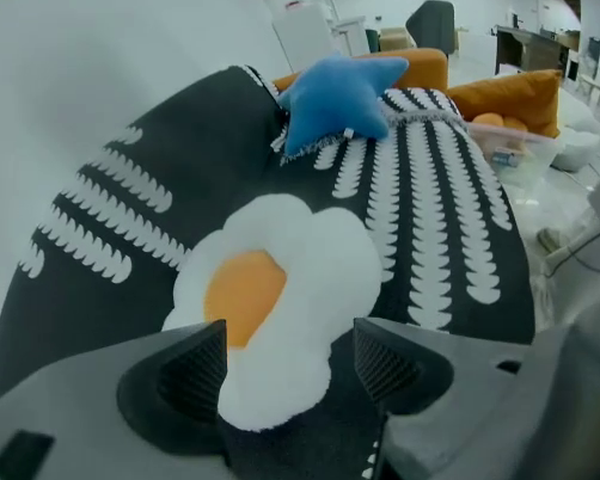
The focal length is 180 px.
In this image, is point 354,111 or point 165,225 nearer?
point 165,225

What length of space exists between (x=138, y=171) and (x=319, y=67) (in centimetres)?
43.7

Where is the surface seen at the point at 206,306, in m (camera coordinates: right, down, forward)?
(-0.115, 0.083, 0.200)

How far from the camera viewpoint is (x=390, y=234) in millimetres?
223

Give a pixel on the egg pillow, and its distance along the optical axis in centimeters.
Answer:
[277,272], 19.3 centimeters

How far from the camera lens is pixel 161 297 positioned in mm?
243

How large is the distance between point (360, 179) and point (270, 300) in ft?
0.790

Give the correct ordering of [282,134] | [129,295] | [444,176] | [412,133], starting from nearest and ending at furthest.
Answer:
[129,295], [444,176], [412,133], [282,134]

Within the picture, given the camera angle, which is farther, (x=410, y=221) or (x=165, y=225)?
(x=165, y=225)

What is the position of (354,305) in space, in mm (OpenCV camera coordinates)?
(52, 62, 164)

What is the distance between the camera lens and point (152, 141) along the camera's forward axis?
0.239 m

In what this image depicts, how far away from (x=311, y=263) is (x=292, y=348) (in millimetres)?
83

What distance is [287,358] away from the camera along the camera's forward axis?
14.5 centimetres

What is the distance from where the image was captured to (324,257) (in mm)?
183

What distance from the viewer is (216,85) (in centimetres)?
36.1

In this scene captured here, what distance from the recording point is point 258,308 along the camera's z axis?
0.582 feet

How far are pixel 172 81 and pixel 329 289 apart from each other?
0.563 meters

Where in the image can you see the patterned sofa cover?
(109, 291)

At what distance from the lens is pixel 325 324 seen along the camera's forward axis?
156mm
